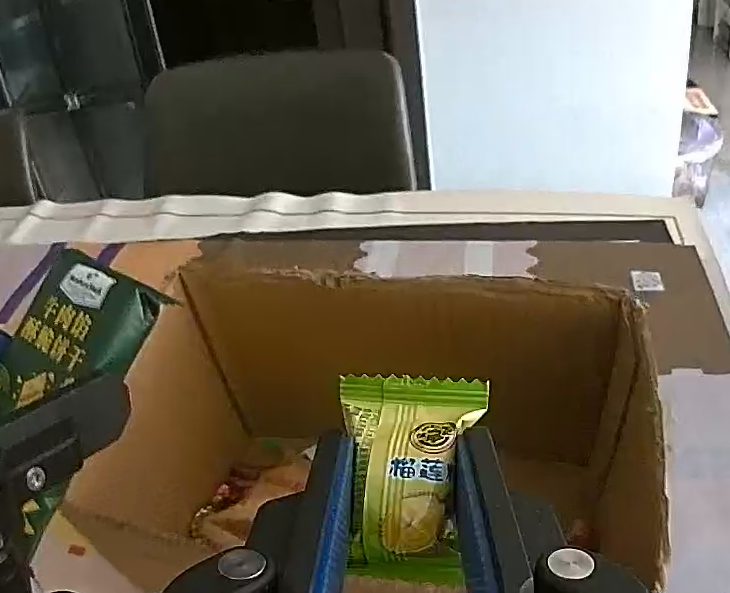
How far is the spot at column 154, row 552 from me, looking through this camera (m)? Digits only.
0.21
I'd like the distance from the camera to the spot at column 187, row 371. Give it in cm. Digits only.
33
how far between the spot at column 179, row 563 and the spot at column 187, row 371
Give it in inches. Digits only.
5
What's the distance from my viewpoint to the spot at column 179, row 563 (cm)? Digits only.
21
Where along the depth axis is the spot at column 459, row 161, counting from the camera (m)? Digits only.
1.44
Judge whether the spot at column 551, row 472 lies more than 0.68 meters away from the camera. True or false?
False.
